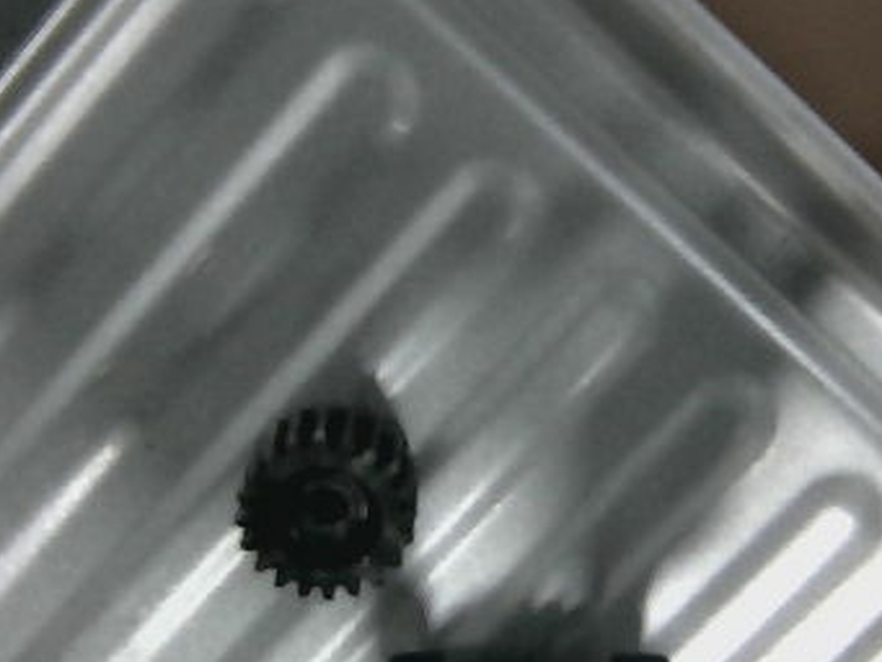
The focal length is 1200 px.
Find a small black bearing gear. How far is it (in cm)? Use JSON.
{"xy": [327, 500], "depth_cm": 14.1}
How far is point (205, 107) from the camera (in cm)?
14.1
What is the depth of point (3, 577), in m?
0.15
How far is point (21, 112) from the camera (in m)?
0.14
